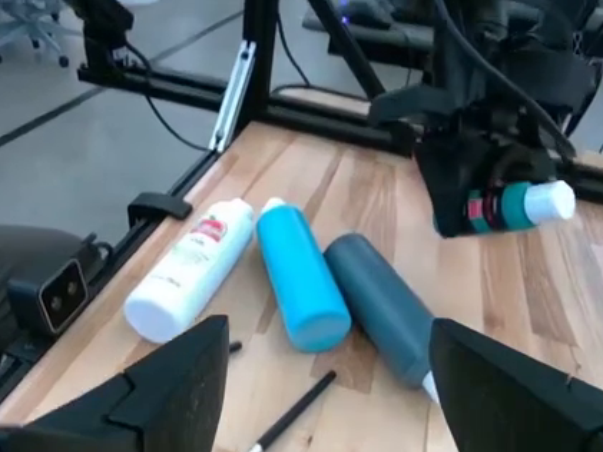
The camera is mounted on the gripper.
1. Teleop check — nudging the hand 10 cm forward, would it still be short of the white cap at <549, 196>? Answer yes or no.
Yes.
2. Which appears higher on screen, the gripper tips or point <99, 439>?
In the picture, the gripper tips appear higher than point <99, 439>.
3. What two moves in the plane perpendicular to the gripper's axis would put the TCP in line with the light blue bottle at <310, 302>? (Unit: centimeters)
You'd move 0.7 cm right and 9.7 cm down.
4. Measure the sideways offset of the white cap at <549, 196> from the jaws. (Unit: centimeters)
16.5 cm right.
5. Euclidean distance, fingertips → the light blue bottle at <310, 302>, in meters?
My estimate: 0.237 m.
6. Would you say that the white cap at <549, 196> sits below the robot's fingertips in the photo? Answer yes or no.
No.
